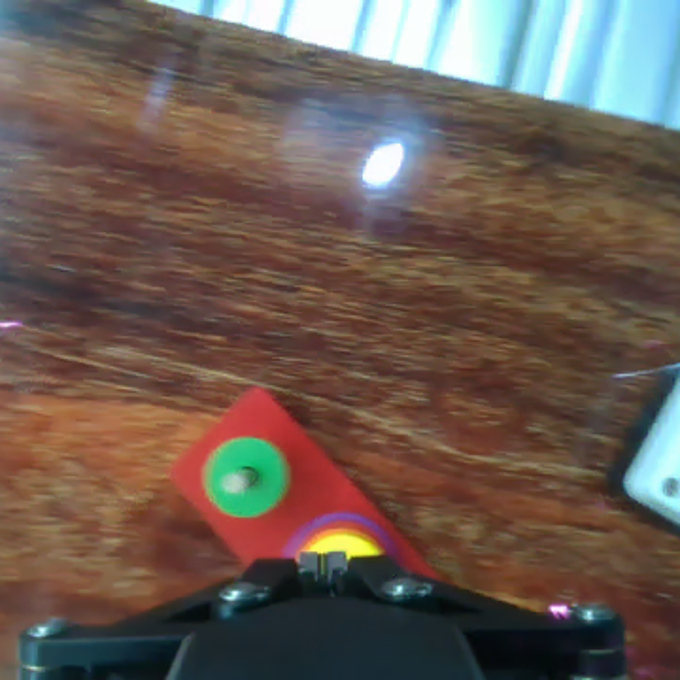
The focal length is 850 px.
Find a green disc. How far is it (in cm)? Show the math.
Location: (246, 475)
Edges: (204, 477), (288, 477)
Apparent size = 288 − 204 = 84 px
True size ≈ 3.5 cm
Distance from the camera = focal length × true size ÷ apparent size = 850 × 3.5 ÷ 84 = 35.4 cm
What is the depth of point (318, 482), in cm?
38.6
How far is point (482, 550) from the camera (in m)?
0.397
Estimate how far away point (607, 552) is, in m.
0.404
